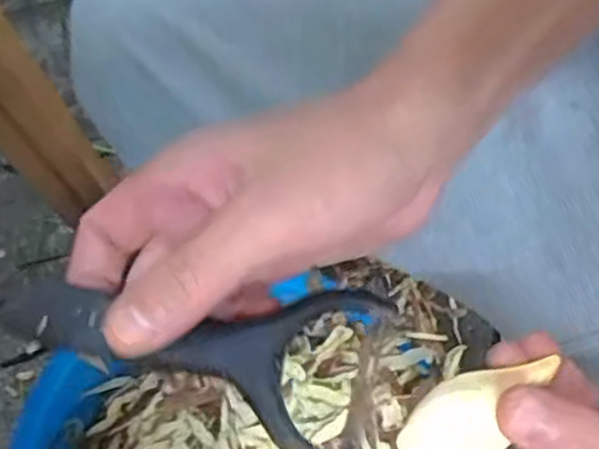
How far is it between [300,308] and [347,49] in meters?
0.239

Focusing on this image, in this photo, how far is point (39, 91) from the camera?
0.672m

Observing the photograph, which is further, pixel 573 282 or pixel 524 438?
pixel 573 282

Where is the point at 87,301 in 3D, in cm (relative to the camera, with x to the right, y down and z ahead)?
(-7.3, 2.7, 27.0)

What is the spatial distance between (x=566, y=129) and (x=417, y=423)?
0.736ft

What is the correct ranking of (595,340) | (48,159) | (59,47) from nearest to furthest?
1. (595,340)
2. (48,159)
3. (59,47)

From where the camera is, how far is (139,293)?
9.94 inches

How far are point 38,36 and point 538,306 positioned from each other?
89.4cm

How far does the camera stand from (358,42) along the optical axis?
463 mm

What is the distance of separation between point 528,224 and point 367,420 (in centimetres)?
26.5

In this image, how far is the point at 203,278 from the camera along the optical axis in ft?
0.818

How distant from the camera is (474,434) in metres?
0.260

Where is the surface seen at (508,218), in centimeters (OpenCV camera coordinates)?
(11.3, -0.3, 42.4)

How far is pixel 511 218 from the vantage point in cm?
42.3

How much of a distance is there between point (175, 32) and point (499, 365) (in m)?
0.292

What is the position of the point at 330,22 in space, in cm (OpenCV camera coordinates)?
(1.8, -11.9, 46.5)

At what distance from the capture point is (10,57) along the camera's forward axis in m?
0.622

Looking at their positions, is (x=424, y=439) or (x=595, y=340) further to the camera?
(x=595, y=340)

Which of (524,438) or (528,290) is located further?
(528,290)

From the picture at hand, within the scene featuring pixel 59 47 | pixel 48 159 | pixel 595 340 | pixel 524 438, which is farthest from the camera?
pixel 59 47

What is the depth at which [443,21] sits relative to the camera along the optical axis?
282 mm

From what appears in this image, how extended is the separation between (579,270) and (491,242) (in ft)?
0.159

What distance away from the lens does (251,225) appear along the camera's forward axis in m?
0.246
